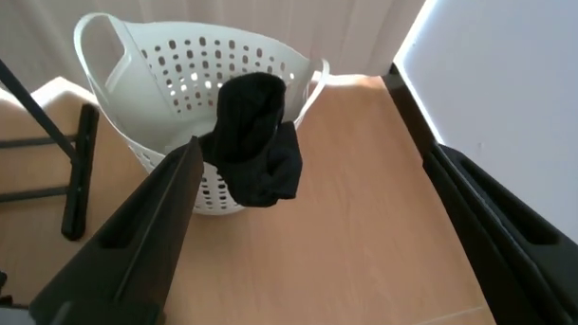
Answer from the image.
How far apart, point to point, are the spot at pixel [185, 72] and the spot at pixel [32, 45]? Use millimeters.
Taking depth into account, the spot at pixel [185, 72] and the spot at pixel [32, 45] are 427 mm apart.

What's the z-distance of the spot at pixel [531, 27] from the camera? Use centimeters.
The spot at pixel [531, 27] lies at roughly 64.3 cm from the camera.

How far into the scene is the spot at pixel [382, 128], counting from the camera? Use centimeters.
The distance between the lens and the spot at pixel [382, 128] is 106.9 cm.

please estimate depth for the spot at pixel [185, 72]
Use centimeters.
The spot at pixel [185, 72] appears at a camera distance of 80.9 cm.

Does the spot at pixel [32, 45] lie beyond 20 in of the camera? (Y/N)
Y

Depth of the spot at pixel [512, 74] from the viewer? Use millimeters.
The distance between the lens and the spot at pixel [512, 74] is 697 mm.

